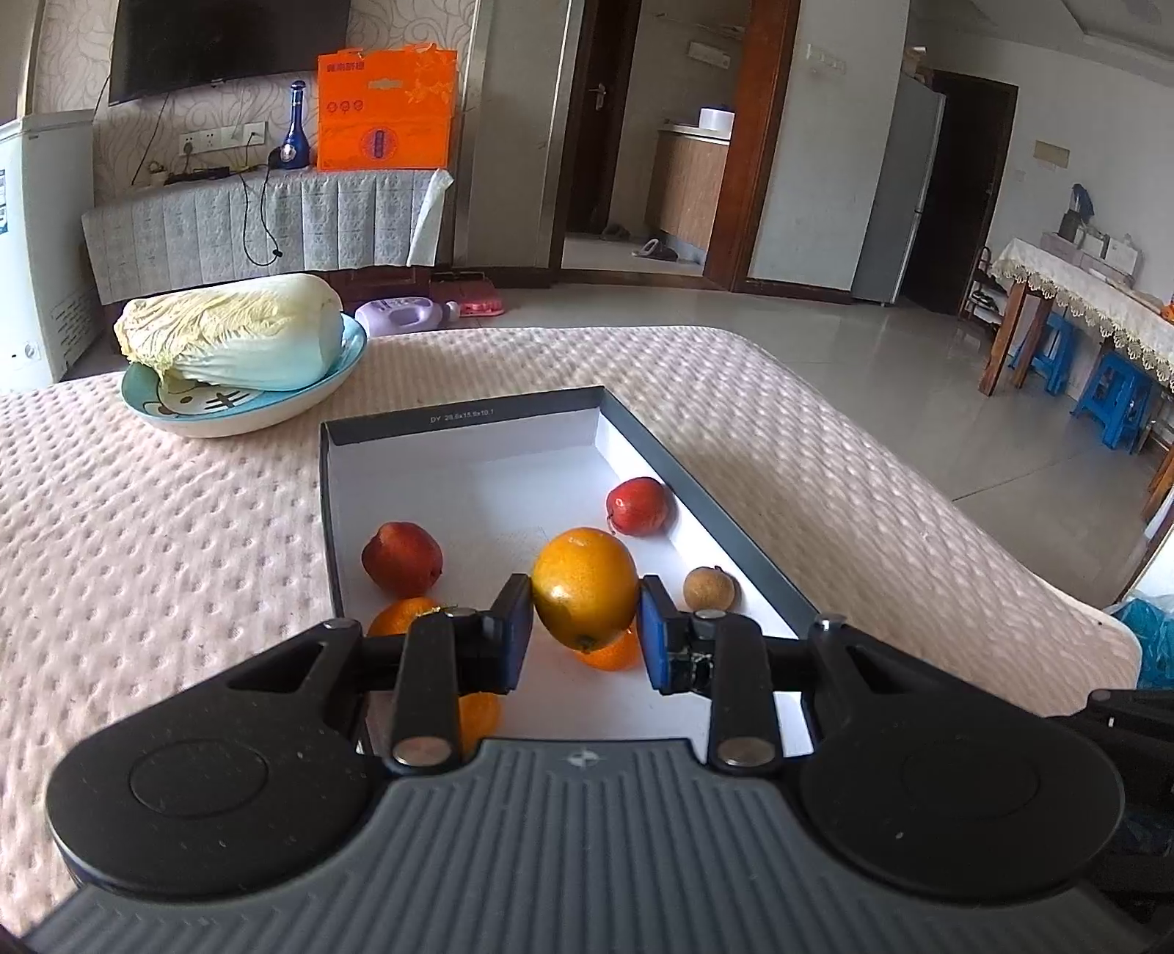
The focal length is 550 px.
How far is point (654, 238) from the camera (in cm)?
331.2
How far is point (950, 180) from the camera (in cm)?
286.9
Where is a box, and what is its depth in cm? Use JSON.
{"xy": [728, 530], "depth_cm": 24.7}
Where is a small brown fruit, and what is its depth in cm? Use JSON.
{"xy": [709, 589], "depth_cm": 23.9}
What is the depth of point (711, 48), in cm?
273.6
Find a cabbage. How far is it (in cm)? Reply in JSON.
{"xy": [235, 329], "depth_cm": 31.1}
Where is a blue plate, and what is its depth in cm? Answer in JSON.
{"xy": [219, 421], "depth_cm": 28.2}
